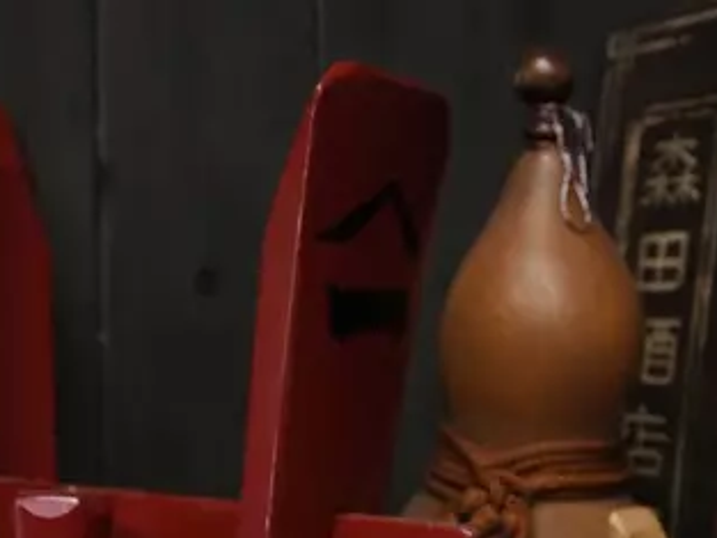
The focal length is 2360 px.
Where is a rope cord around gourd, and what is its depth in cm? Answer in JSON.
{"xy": [518, 484], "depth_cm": 104.9}
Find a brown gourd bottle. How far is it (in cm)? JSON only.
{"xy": [532, 507], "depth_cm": 105.5}
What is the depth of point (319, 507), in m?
0.95
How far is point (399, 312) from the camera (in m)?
0.98
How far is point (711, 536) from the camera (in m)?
1.17
